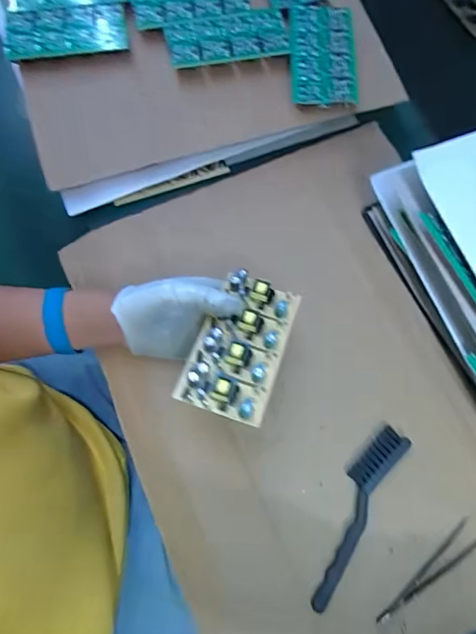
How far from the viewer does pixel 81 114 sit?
1.853 ft

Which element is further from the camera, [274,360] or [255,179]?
[255,179]

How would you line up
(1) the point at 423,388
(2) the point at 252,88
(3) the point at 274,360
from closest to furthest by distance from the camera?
(3) the point at 274,360
(1) the point at 423,388
(2) the point at 252,88

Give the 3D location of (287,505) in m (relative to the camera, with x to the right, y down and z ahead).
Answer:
(0.048, 0.181, 0.415)

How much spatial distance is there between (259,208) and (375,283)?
0.164 metres

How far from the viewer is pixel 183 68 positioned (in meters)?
0.510

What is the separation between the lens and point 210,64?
517mm

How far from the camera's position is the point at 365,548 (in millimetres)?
395

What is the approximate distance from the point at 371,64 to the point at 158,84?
0.876 feet

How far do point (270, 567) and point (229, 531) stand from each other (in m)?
0.048

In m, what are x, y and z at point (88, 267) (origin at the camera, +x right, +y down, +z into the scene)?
(-0.165, -0.054, 0.497)

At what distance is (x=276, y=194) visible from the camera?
1.743 ft

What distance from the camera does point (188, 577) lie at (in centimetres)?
40.1

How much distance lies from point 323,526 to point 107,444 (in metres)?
0.284

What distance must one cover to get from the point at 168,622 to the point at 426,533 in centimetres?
30.3

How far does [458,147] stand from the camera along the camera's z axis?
0.392 meters

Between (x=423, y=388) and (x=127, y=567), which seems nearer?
(x=423, y=388)

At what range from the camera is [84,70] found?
53.2 cm

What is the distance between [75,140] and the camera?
1.917ft

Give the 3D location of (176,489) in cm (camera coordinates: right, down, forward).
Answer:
(-5.9, 17.0, 43.0)

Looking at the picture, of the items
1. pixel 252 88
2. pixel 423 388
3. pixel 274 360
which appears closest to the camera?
pixel 274 360

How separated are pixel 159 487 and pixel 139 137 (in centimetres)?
42.5

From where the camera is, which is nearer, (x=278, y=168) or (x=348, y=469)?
(x=348, y=469)
